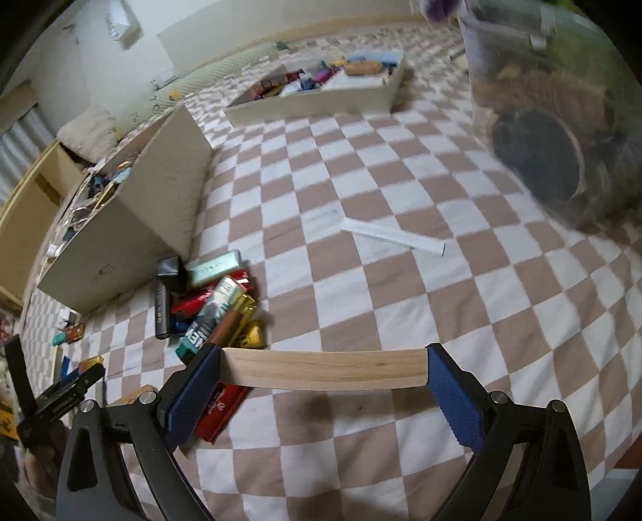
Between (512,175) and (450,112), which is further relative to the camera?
(450,112)

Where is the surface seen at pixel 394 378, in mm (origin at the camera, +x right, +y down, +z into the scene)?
(31, 46, 100)

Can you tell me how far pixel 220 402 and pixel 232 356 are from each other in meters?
0.073

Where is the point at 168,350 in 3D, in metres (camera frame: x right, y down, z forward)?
(-0.147, 0.071, 0.195)

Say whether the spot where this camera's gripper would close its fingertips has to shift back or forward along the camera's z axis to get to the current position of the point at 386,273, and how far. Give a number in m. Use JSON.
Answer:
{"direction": "forward", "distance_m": 0.045}

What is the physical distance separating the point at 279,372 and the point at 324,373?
0.020 meters

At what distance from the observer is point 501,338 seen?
0.128 meters

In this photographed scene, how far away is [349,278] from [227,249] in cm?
12.7

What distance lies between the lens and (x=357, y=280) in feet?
0.582

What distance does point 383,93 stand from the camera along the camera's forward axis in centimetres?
25.3

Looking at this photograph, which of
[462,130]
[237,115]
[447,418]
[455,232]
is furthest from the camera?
[237,115]

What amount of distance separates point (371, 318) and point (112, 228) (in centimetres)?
23.6

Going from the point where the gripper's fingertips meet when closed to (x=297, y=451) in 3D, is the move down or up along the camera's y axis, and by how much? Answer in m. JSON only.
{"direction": "down", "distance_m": 0.076}

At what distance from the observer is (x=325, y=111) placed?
1.019ft

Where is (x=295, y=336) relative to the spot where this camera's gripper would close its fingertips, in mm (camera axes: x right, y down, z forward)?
(-21, 6, 41)

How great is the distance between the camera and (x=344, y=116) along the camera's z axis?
0.306 metres

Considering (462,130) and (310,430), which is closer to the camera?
(310,430)

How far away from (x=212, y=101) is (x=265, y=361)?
764mm

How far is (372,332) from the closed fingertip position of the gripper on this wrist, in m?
0.041

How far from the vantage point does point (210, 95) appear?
0.597 meters

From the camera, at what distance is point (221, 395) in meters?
0.150

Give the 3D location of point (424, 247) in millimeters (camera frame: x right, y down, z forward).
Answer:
(76, -21, 175)

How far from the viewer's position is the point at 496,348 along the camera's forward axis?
126mm

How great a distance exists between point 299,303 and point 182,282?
0.107 m

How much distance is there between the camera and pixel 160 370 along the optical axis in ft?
0.611

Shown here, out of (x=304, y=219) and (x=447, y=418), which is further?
(x=304, y=219)

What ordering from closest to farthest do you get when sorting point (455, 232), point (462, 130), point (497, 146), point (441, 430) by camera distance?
point (441, 430), point (455, 232), point (497, 146), point (462, 130)
